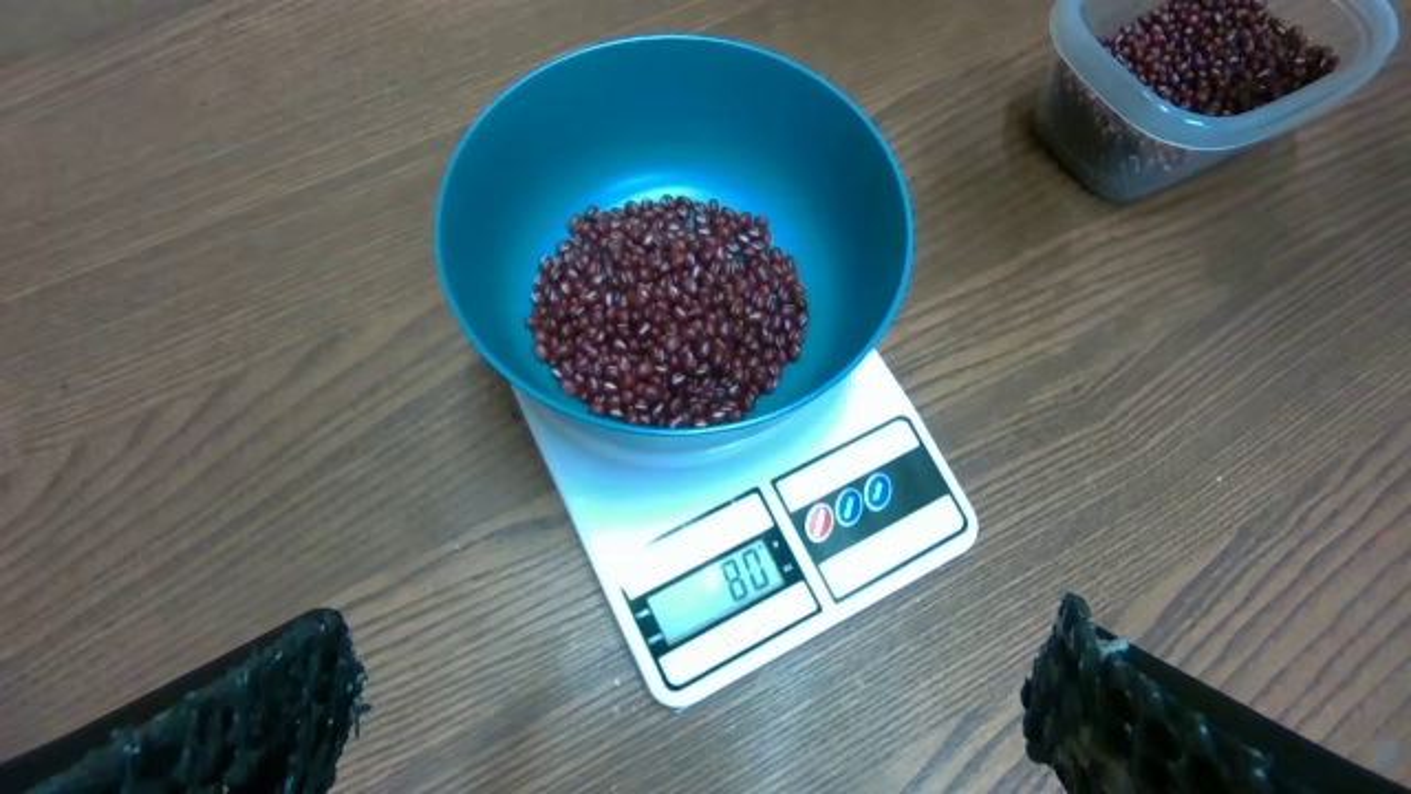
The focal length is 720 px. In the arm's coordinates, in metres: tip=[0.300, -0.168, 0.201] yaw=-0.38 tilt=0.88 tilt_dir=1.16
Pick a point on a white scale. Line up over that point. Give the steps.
White scale: at (757, 532)
Going straight down, the gripper lands at: (681, 698)
Error right in the image ≈ 0.029 m
Error up in the image ≈ 0.062 m
Image right, in the arm's axes = (cos(yaw), sin(yaw)) = (cos(-0.38), sin(-0.38)) = (0.929, -0.371)
Image up, in the arm's axes = (-sin(yaw), cos(yaw)) = (0.371, 0.929)
Move = error right * image right + error up * image up = 0.029 * (0.929, -0.371) + 0.062 * (0.371, 0.929) = (0.050, 0.047) m
New position = tip + move = (0.300, -0.168) + (0.050, 0.047) = (0.350, -0.121) m
Length of the move = sqrt(0.050^2 + 0.047^2) = 0.069 m
Lined up already (within 0.02 m)? 0.069 >= 0.02, so no
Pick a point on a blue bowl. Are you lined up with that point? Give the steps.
Blue bowl: at (693, 117)
Going straight down, the gripper lands at: (681, 698)
Error right in the image ≈ -0.001 m
Error up in the image ≈ 0.227 m
Image right, in the arm's axes = (cos(yaw), sin(yaw)) = (cos(-0.38), sin(-0.38)) = (0.929, -0.371)
Image up, in the arm's axes = (-sin(yaw), cos(yaw)) = (0.371, 0.929)
Move = error right * image right + error up * image up = -0.001 * (0.929, -0.371) + 0.227 * (0.371, 0.929) = (0.083, 0.211) m
New position = tip + move = (0.300, -0.168) + (0.083, 0.211) = (0.383, 0.043) m
Length of the move = sqrt(0.083^2 + 0.211^2) = 0.227 m
Lined up (within 0.02 m)? 0.227 >= 0.02, so no
